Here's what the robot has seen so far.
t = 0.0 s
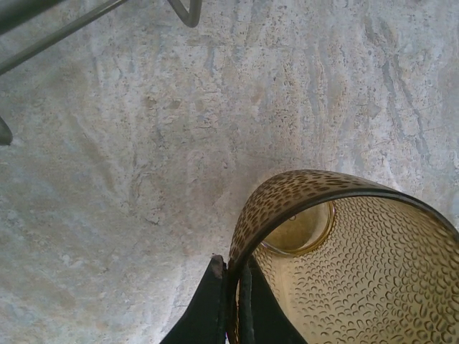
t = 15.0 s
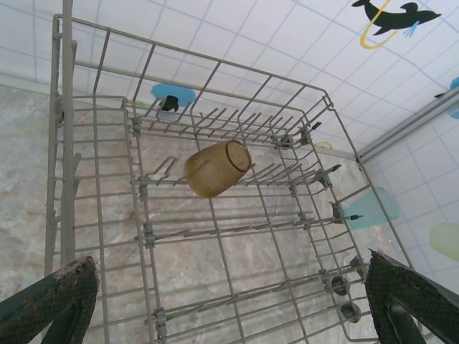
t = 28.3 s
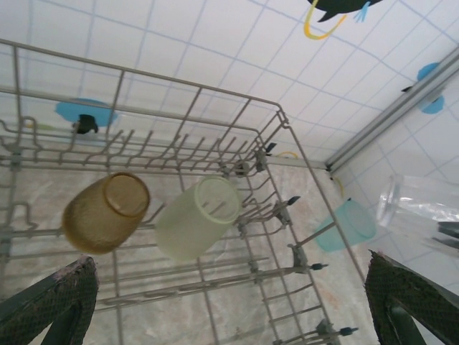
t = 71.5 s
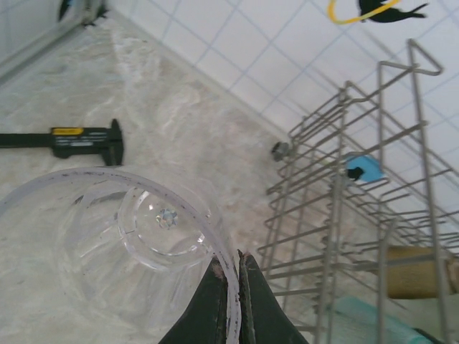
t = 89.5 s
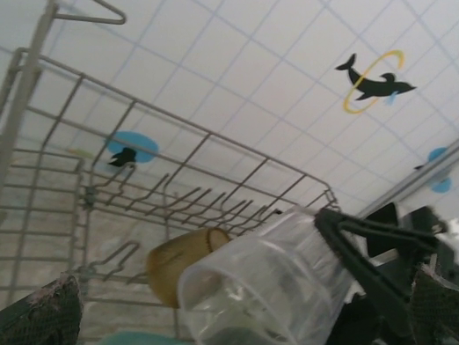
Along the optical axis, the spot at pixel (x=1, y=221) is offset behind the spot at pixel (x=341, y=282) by 17.4cm.
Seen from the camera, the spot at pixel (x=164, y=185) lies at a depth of 60.3cm.
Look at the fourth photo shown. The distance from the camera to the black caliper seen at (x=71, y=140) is 31.0cm.
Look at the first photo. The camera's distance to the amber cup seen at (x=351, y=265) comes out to 13.4cm.
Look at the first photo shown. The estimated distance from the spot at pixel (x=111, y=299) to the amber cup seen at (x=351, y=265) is 12.3cm.
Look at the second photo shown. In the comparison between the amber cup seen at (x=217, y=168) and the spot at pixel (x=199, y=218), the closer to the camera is the amber cup seen at (x=217, y=168).
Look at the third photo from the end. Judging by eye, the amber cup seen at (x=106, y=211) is 25.8cm from the camera.
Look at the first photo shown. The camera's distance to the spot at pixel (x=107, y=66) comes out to 14.8cm.
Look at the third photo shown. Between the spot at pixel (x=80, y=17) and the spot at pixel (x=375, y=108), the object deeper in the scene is the spot at pixel (x=375, y=108).
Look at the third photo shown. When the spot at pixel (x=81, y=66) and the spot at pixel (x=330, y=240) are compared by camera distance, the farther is the spot at pixel (x=330, y=240).
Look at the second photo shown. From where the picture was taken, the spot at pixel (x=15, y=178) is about 37.0cm away.
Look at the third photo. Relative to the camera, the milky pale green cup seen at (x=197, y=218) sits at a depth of 29.8cm.
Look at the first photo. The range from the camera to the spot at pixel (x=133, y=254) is 14.9cm.
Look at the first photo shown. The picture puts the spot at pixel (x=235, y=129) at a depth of 15.9cm.
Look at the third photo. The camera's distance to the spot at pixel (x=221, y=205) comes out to 30.9cm.
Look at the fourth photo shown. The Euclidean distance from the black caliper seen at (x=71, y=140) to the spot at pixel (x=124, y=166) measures 6.5cm.
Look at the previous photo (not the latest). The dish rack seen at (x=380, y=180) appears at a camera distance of 57.2cm.
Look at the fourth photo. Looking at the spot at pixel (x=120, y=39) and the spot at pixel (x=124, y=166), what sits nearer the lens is the spot at pixel (x=124, y=166).
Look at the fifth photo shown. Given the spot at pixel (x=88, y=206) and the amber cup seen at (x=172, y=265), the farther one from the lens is the spot at pixel (x=88, y=206).
